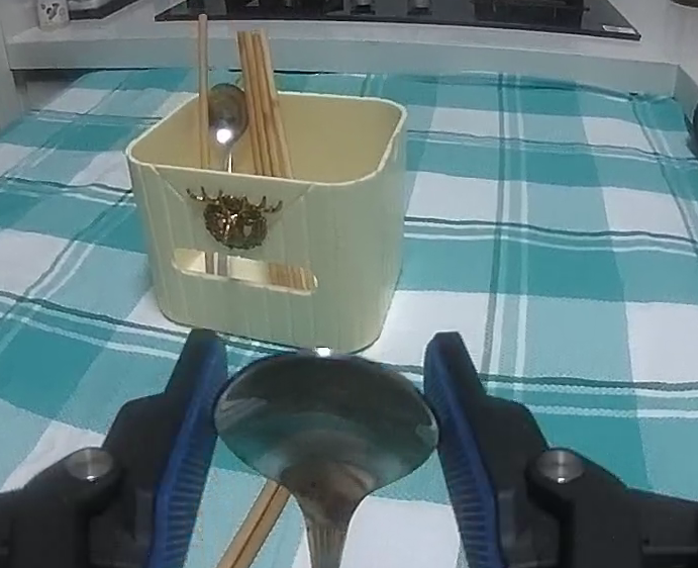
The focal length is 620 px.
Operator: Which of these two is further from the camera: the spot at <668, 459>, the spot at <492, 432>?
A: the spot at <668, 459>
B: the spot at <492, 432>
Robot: A: the spot at <668, 459>
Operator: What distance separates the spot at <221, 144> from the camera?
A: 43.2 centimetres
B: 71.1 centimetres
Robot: A: 43.2 centimetres
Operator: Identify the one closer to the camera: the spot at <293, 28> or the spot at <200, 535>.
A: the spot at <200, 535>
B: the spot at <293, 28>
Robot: A: the spot at <200, 535>
